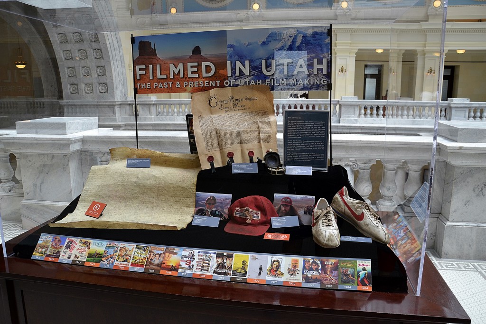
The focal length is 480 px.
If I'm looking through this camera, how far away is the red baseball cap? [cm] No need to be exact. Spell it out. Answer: one hundred ninety-two centimetres
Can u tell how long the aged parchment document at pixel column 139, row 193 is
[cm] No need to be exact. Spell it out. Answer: sixty-four centimetres
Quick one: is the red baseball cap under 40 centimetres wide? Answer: yes
